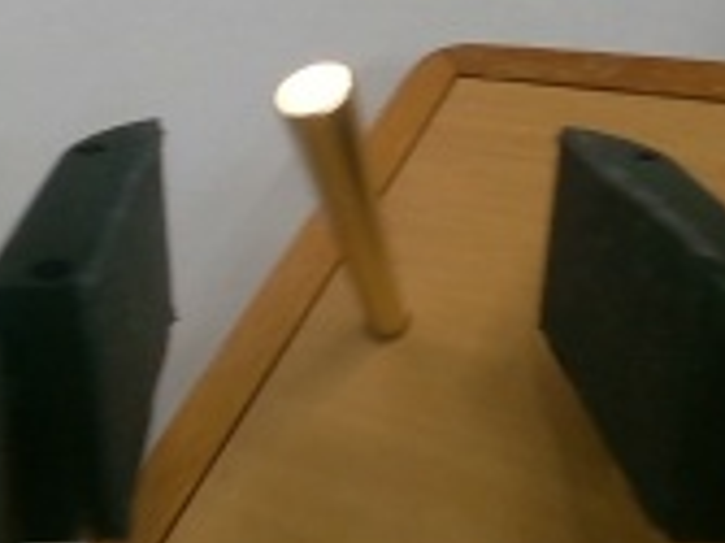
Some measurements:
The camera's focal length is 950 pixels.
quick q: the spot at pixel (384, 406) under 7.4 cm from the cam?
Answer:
Nope
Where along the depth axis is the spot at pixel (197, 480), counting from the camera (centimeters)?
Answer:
Roughly 11.8 cm.
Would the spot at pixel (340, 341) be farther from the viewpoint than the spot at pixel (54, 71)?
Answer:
Nope
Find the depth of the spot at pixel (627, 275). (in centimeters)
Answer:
Around 9.3 cm.
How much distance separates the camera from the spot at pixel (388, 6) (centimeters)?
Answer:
Estimated at 18.7 cm.
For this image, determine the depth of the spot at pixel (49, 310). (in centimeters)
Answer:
Maybe 7.8 cm.
